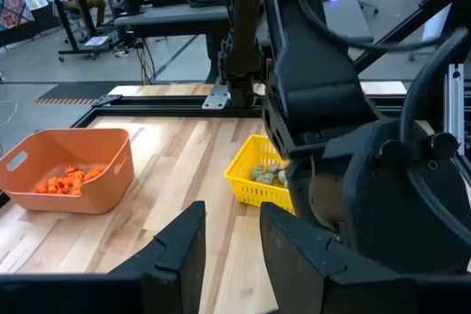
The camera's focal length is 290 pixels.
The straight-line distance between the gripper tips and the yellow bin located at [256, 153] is 38 cm.
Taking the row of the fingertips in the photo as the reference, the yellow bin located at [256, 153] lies above it.
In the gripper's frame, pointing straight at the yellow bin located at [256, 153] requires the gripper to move down.
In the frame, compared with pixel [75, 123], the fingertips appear lower.
